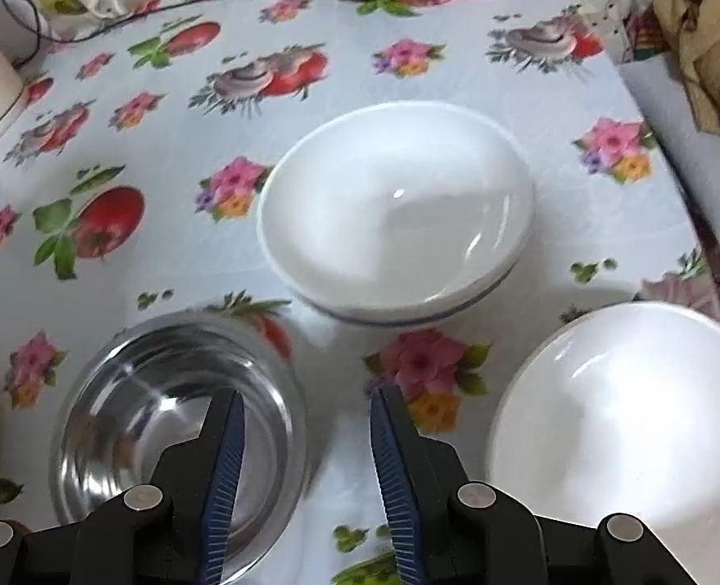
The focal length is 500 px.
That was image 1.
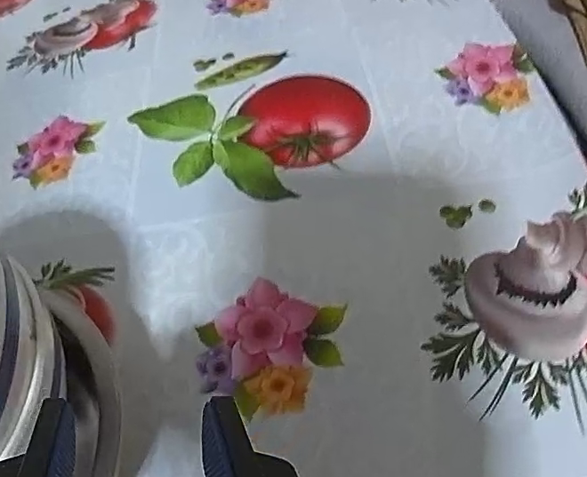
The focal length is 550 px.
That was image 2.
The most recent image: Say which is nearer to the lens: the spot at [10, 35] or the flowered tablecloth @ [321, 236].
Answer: The flowered tablecloth @ [321, 236] is closest.
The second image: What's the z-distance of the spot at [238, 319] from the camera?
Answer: That's 21.4 cm.
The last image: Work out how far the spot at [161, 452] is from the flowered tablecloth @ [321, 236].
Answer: I get 10.8 cm.
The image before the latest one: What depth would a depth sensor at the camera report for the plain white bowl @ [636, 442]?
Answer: It's about 18.0 cm away.
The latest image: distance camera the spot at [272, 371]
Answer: Estimated at 20.0 cm.
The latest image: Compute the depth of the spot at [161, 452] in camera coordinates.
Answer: Roughly 18.6 cm.
